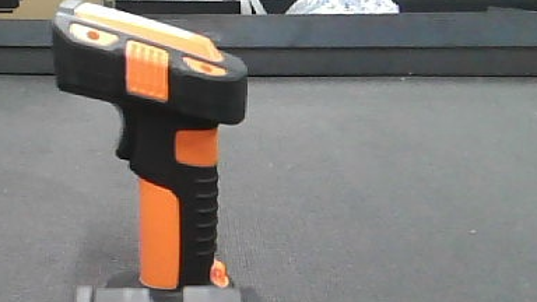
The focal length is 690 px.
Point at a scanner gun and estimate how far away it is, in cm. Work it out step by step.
Location: (161, 137)
Opposite edges: (149, 18), (149, 285)
Apparent size = 285 − 18 = 267 px
True size ≈ 14.7 cm
Distance = focal length × true size / apparent size = 690 × 14.7 / 267 = 38.0 cm
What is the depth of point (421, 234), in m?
0.515
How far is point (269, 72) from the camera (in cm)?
97.7
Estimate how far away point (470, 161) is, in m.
0.654
